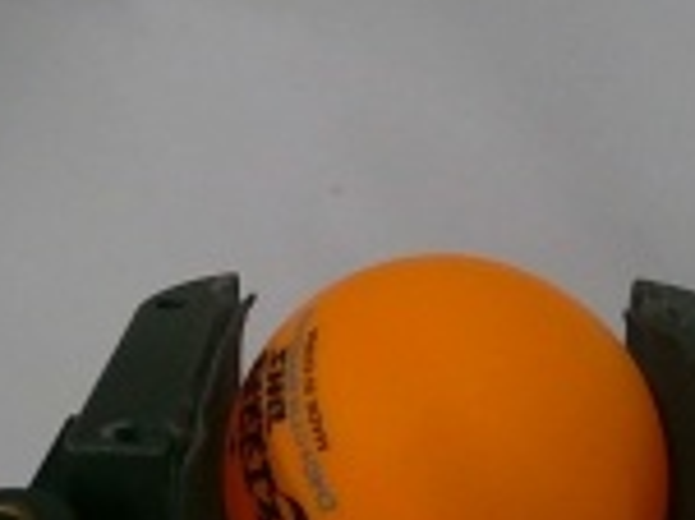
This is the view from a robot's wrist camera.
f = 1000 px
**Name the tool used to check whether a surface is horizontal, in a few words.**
a spirit level

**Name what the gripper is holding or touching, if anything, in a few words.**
an orange ball

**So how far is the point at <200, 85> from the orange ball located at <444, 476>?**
0.131 m.

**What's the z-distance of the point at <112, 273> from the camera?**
0.169 m.

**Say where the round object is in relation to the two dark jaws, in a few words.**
between the two jaws

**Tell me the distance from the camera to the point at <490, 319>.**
0.080 m.

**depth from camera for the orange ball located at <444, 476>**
0.072 m.

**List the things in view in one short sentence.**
An orange ball with dark printing and two dark gripper jaws are in view against a plain grey background.

